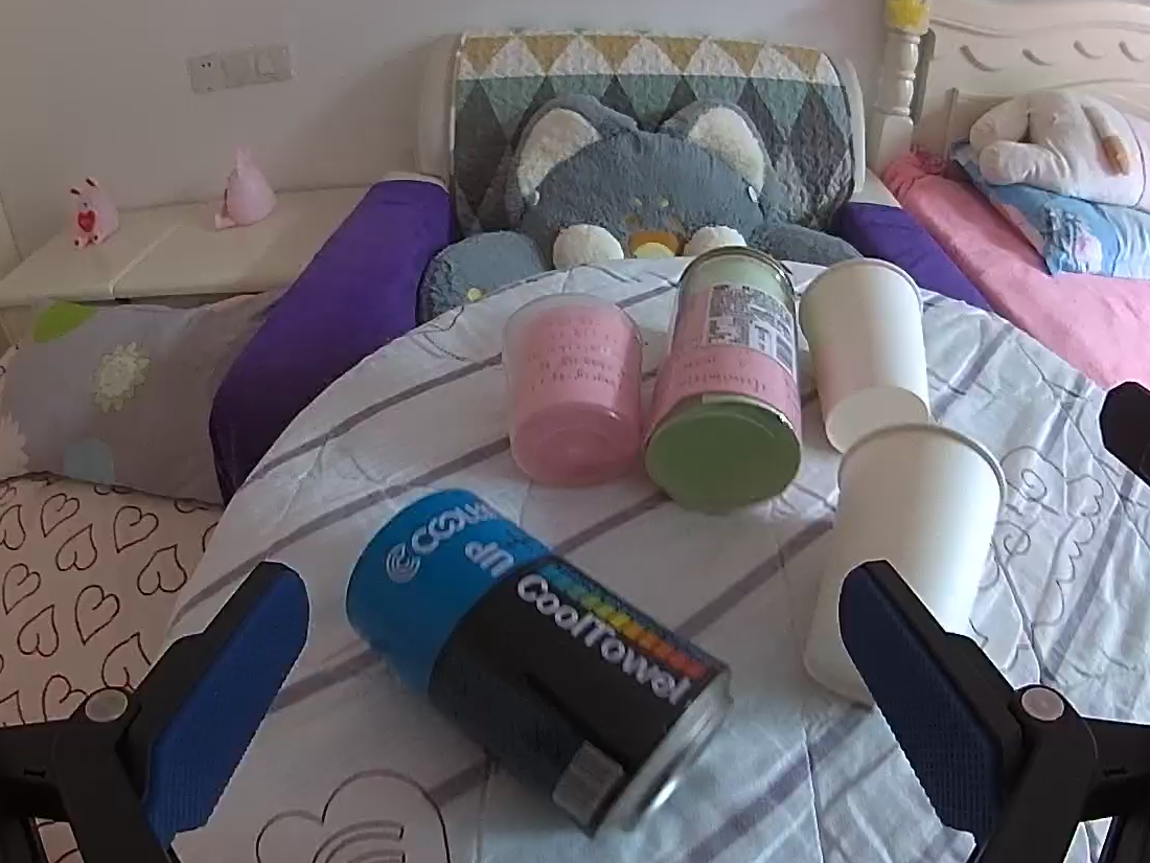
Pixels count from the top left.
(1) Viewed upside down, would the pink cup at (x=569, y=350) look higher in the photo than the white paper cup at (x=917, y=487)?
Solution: no
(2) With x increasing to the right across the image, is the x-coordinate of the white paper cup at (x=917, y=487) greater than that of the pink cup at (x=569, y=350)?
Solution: yes
